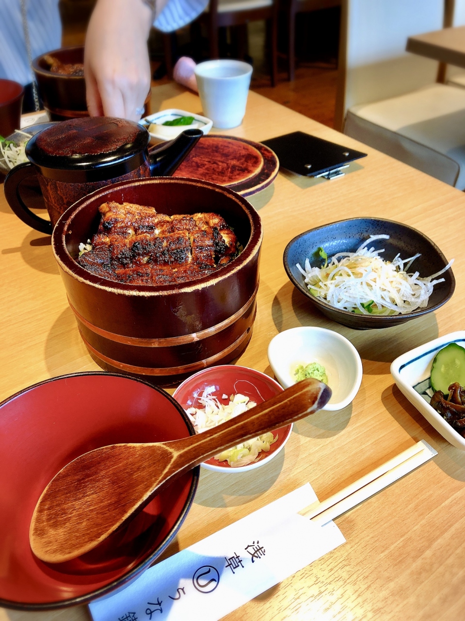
1. The grilled eel fillet near (x=157, y=245) and the blue speckled bowl near (x=350, y=244): which one is nearer to the camera?
The grilled eel fillet.
2. Estimate the distance between the camera and the black teapot near (x=89, y=161). Answer in inches. A rough figure will do.
17 in.
3. Need to know how long the blue speckled bowl near (x=350, y=244) is before moving on. Answer in inches. A rough figure will do.
6 in.
